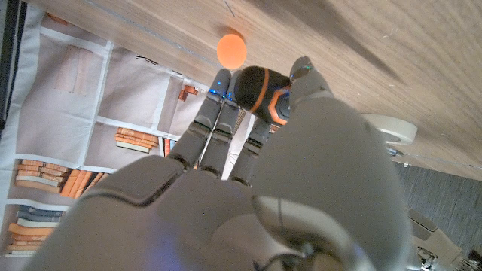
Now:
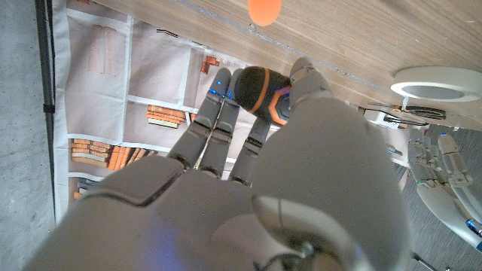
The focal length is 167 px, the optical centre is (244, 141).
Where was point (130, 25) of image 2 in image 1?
[109, 50]
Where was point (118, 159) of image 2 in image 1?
[75, 184]
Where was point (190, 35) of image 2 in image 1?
[170, 65]
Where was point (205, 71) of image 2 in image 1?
[183, 99]
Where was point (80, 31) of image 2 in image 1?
[53, 49]
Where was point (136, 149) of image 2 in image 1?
[99, 173]
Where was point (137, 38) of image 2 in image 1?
[115, 61]
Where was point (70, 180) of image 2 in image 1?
[8, 208]
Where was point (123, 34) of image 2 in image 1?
[101, 57]
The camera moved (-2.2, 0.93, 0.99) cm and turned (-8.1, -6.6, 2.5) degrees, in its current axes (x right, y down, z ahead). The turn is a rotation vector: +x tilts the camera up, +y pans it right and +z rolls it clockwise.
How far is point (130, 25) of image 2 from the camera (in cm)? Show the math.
Same point in image 1: (109, 50)
Lens distortion: small, but non-square pixels can throw off triangulation
Depth by eye ≈ 51.8 cm
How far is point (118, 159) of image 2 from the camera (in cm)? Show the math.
Same point in image 1: (75, 184)
Lens distortion: small
Corrected for the turn = (75, 184) rotated by (8.1, 6.6, -2.5) degrees = (115, 163)
Disparity in y = 163 - 159 = 4 px, too small to triangulate
Depth by eye ≈ 61.8 cm
